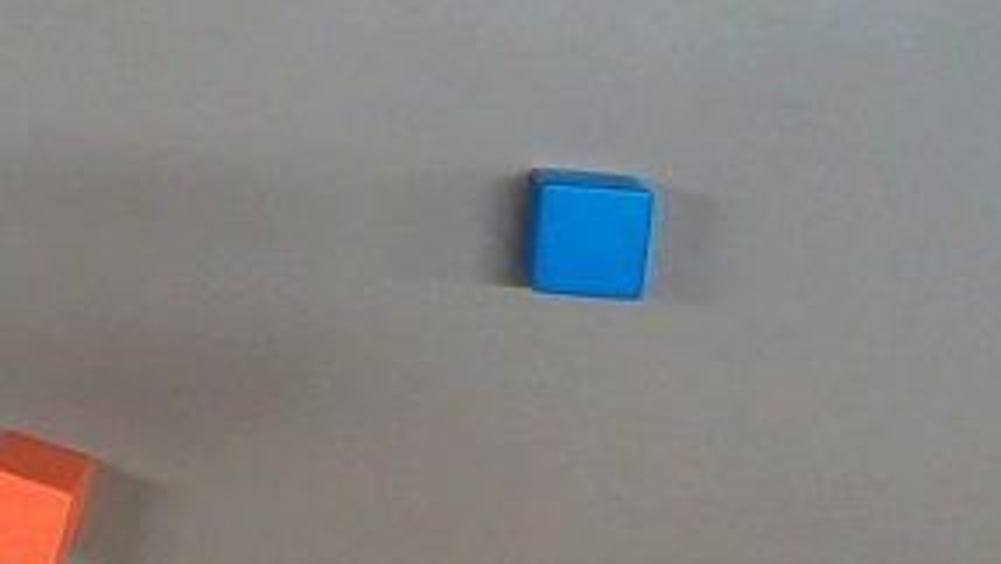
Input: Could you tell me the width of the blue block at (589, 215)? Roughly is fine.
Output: 52 mm.
